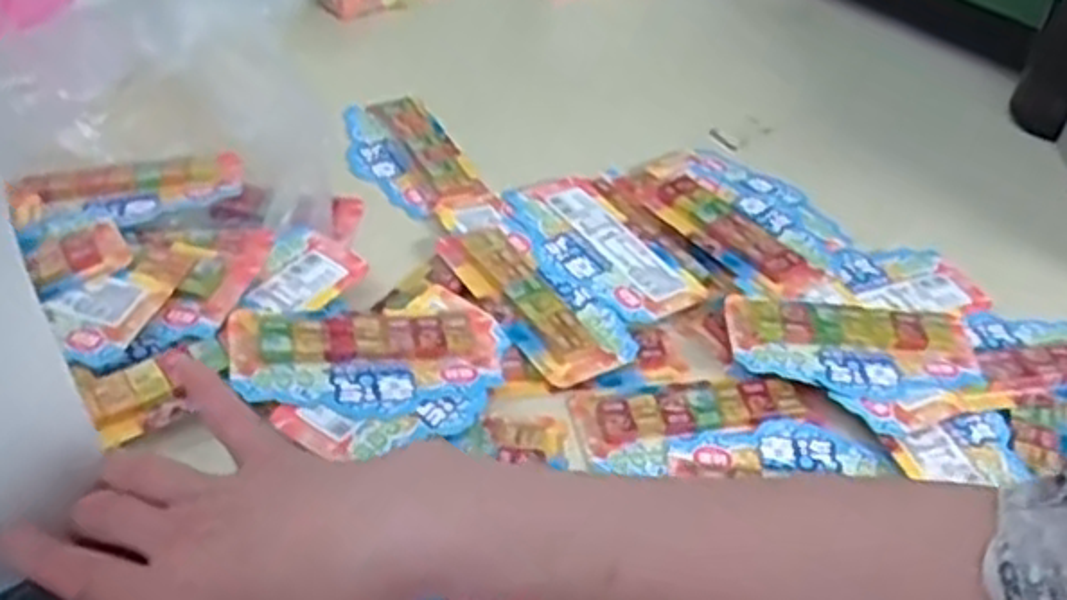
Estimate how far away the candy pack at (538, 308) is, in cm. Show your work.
Endpoints: (462, 232), (604, 373)
Actual span ~ 12.3 cm
Apparent span = sqrt((604 - 462)**2 + (373 - 232)**2) = 200 px
Focal length ~ 1030 px
Distance = focal length * actual span / apparent span = 1030 * 12.3 / 200 = 63.3 cm
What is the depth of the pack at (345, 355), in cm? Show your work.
Endpoints: (229, 362), (500, 364)
Actual span ~ 15.0 cm
Apparent span = sqrt((500 - 229)**2 + (364 - 362)**2) = 271 px
Distance = focal length * actual span / apparent span = 1030 * 15.0 / 271 = 57.0 cm
